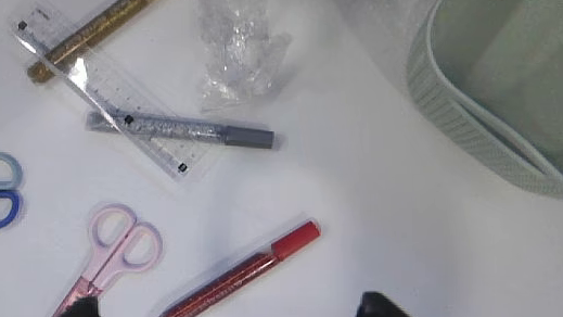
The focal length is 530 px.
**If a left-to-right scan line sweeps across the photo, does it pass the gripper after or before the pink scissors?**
after

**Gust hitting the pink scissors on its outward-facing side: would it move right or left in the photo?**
right

